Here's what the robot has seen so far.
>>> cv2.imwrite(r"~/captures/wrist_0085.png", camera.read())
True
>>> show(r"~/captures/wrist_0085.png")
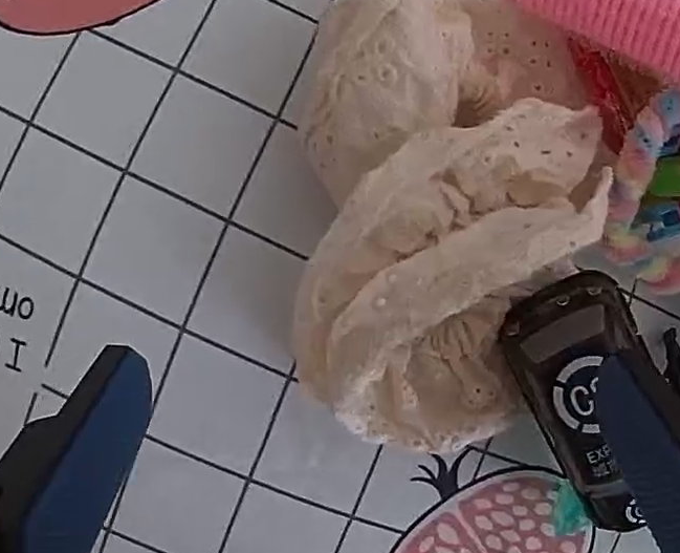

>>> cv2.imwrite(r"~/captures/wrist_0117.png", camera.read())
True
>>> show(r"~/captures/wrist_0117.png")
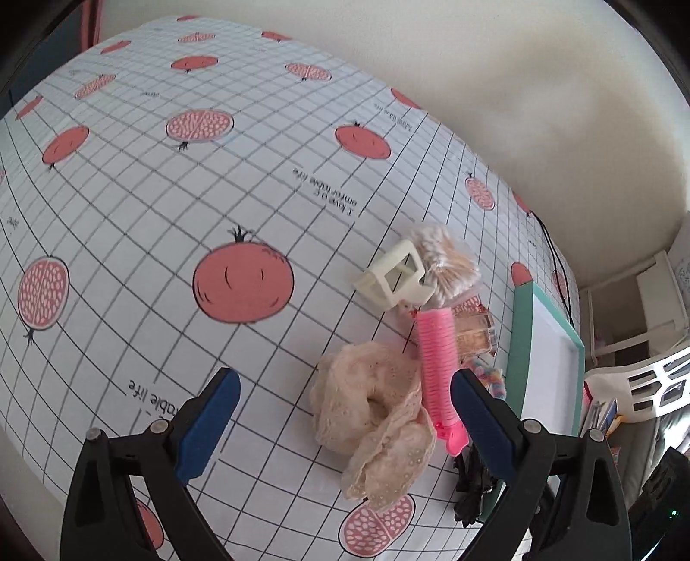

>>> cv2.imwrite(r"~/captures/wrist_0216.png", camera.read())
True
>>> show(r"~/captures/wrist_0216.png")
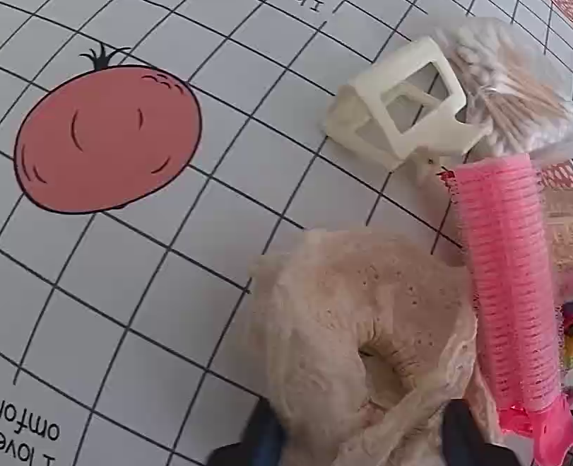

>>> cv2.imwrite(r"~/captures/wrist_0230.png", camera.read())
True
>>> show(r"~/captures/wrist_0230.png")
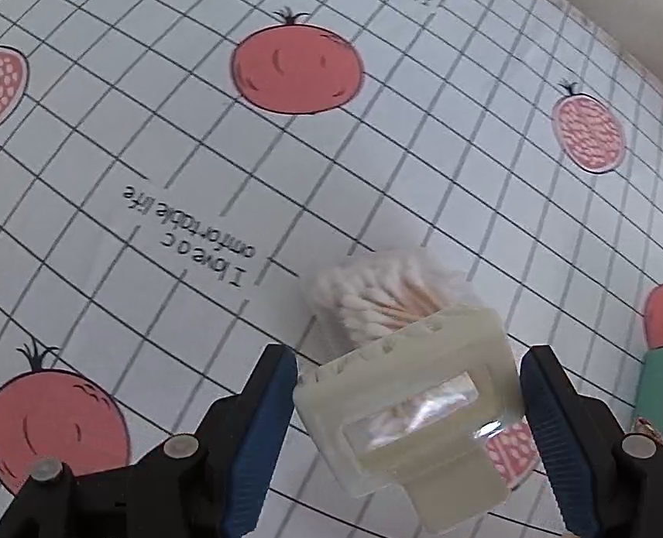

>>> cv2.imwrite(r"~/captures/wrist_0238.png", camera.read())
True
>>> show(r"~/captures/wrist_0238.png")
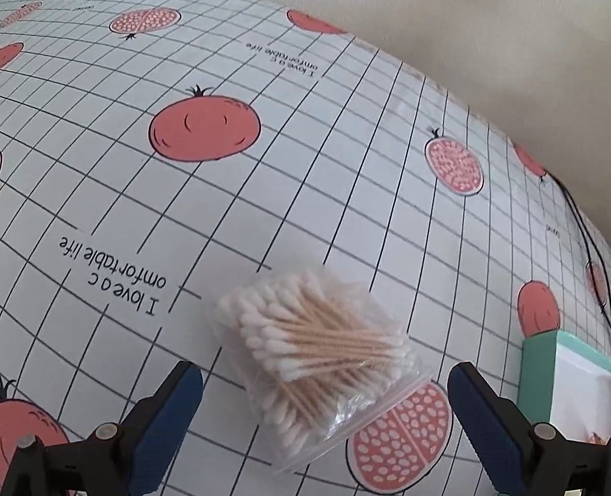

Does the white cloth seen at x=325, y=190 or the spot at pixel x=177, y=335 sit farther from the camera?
the white cloth seen at x=325, y=190
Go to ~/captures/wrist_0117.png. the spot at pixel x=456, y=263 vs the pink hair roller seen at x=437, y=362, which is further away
the spot at pixel x=456, y=263
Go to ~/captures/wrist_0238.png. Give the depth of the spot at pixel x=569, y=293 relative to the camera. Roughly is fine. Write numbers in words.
twenty-seven centimetres
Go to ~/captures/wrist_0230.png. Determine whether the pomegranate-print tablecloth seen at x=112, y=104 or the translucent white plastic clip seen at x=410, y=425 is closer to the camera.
the translucent white plastic clip
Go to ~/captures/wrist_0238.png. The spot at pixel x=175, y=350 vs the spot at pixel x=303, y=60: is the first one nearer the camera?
yes
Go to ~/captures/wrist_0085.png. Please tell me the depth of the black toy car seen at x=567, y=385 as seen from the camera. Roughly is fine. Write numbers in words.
seventeen centimetres
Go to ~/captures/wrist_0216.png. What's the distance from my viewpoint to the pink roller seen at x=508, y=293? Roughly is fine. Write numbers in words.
twelve centimetres
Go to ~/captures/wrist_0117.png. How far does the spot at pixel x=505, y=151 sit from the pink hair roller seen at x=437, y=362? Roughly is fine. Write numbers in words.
forty-five centimetres
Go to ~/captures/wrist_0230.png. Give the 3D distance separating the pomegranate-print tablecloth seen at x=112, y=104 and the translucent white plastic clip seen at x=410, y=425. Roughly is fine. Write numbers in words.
twenty-two centimetres
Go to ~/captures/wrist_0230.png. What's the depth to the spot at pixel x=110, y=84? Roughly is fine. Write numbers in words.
twenty-three centimetres
